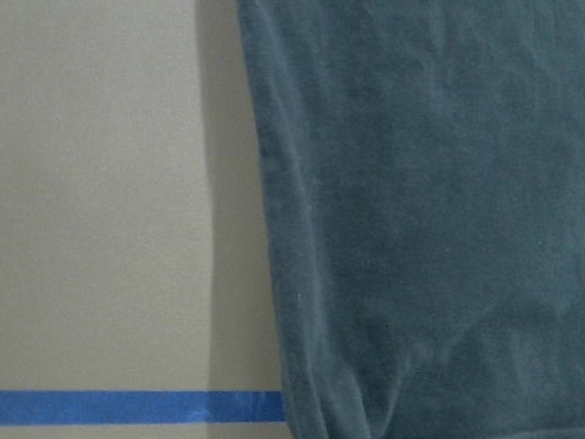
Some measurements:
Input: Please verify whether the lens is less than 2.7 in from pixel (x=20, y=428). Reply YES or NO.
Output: NO
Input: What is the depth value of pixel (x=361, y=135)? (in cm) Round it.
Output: Its depth is about 20 cm.
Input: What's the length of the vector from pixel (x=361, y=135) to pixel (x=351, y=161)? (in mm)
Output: Around 11 mm, point to point.
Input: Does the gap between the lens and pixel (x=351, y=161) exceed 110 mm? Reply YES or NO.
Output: YES
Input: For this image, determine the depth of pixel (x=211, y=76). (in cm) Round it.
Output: The depth is 19 cm.
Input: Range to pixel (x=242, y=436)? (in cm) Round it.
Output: Close to 17 cm.
